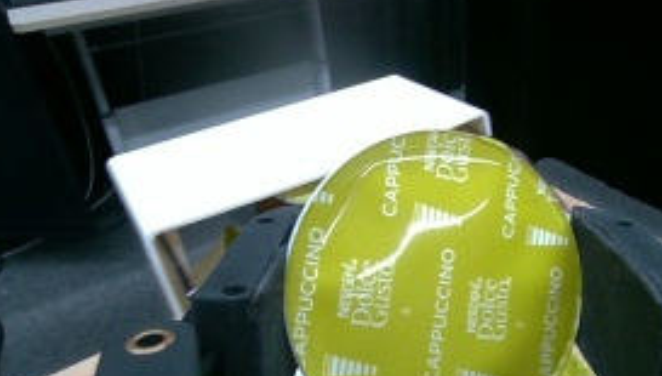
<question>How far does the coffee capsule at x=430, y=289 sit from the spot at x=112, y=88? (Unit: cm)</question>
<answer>approx 190.7 cm</answer>
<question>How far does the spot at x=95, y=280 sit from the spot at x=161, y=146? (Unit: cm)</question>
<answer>approx 156.9 cm</answer>
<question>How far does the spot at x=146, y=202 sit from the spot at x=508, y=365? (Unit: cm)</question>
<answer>approx 13.6 cm</answer>
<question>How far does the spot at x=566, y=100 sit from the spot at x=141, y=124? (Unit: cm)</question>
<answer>approx 133.2 cm</answer>
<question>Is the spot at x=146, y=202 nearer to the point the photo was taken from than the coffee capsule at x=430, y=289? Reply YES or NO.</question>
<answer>NO.</answer>
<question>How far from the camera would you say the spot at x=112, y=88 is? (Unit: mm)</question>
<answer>Maybe 1807 mm.</answer>
